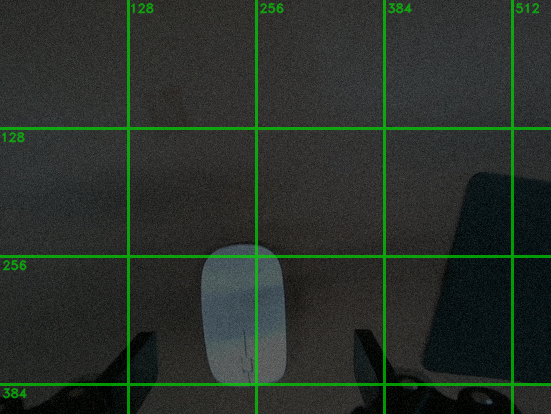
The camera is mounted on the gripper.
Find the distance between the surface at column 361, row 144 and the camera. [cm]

Approximately 23.0 cm.

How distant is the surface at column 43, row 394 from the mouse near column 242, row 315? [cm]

Approximately 17.8 cm.

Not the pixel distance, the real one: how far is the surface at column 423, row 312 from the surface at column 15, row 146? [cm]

Approximately 31.7 cm.

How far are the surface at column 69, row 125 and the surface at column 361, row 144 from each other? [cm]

Approximately 19.6 cm.

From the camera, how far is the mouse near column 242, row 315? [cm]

Approximately 23.2 cm.

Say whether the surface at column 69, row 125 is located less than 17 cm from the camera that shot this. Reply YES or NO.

NO.

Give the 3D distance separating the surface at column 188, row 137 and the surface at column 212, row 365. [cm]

Approximately 16.3 cm.

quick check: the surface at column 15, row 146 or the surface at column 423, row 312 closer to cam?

The surface at column 15, row 146.

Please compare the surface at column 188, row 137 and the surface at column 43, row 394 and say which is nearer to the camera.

The surface at column 188, row 137.

